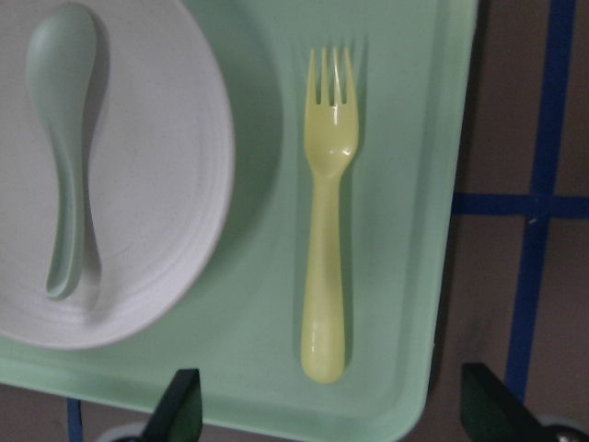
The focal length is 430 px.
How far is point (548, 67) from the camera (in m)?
0.18
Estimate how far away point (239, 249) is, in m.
0.22
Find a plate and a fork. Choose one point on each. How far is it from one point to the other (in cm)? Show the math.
Plate: pixel (158, 129), depth ≈ 21.3 cm
Fork: pixel (329, 119), depth ≈ 19.5 cm
Difference in the image plane ≈ 8.4 cm
Depth difference = 21.3 − 19.5 = 1.8 cm
Total distance = √(difference in the image plane² + depth difference²) = √(8.4² + 1.8²) = 8.6 cm
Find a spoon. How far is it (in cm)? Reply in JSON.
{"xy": [62, 46], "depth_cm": 20.5}
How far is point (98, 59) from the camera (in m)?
0.21
